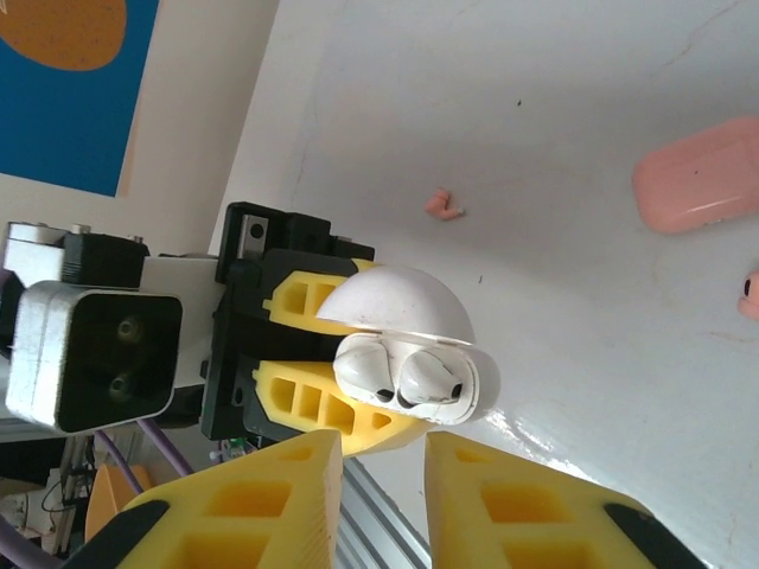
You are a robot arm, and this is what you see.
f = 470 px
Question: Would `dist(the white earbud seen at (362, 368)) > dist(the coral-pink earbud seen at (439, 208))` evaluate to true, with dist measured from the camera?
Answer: no

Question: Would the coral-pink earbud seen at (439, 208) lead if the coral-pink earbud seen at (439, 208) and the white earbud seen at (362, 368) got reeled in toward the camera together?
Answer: no

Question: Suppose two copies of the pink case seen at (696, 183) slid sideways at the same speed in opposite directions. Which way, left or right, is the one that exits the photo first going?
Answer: right

